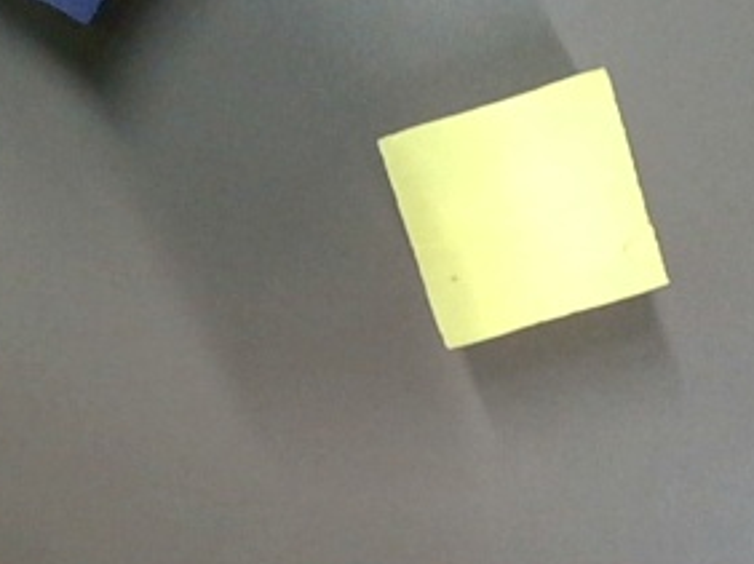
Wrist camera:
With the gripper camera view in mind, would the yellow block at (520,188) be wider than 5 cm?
yep
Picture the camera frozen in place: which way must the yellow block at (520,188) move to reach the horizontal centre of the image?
left
